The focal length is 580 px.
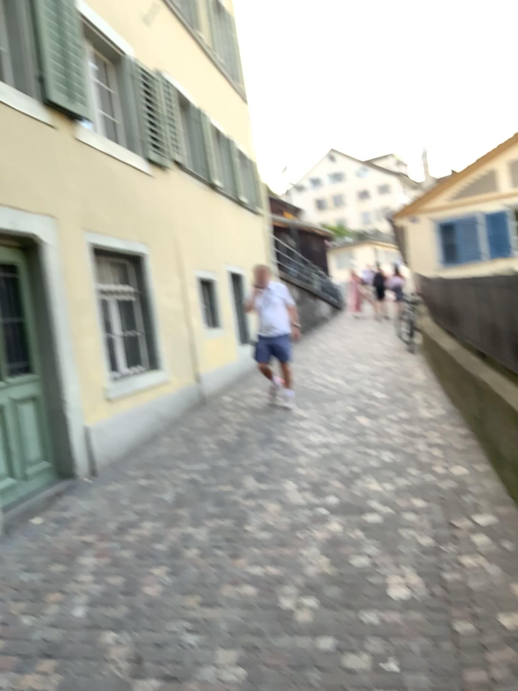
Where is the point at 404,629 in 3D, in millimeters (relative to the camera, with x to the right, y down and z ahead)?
(609, 1201, 2443)

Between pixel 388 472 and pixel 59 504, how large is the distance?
2.52 meters

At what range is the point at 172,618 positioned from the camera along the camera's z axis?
272cm

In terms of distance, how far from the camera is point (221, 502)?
4.21m

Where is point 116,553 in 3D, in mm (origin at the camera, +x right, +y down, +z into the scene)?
(-876, 1276, 3531)

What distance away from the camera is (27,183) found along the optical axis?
4.91 meters

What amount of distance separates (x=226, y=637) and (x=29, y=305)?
3.27 m

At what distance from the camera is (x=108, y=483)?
16.1 feet

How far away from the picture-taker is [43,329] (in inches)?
193

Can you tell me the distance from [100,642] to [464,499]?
2.28 metres

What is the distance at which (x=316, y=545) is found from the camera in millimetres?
3332

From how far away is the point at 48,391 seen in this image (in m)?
4.90

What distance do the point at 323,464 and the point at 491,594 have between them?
2.23 meters

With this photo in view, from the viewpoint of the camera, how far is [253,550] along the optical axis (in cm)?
337

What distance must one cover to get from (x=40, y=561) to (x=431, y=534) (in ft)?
7.59

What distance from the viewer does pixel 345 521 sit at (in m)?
3.61

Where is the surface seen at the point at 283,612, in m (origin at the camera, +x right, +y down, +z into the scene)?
(0.11, 1.24, 2.66)
